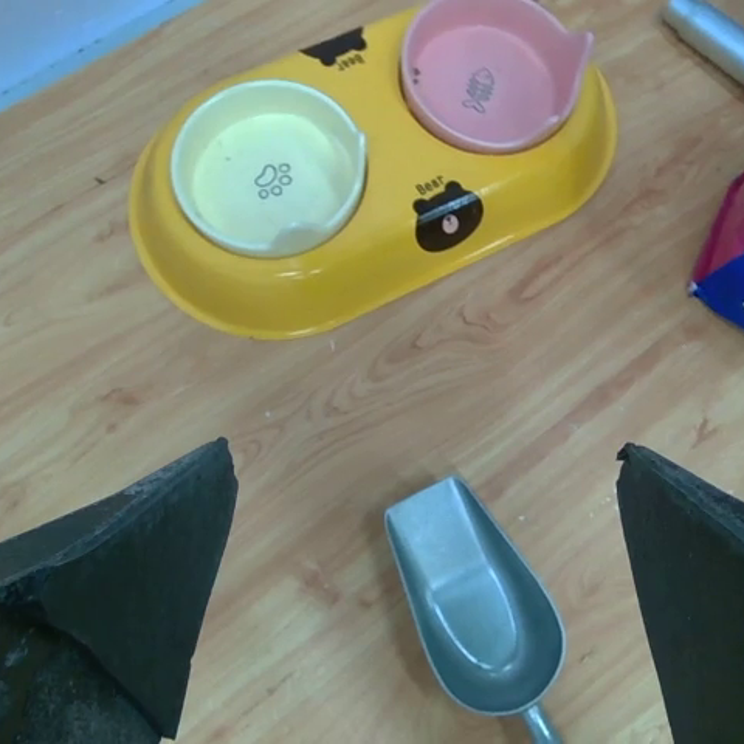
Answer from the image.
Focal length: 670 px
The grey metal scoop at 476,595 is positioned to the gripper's right.
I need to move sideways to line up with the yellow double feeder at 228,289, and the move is 135 mm to the left.
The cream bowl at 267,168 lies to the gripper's left.
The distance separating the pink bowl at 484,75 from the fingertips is 427 mm.
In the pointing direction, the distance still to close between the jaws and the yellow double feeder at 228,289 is 245 mm.
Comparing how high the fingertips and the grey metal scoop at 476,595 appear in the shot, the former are higher.
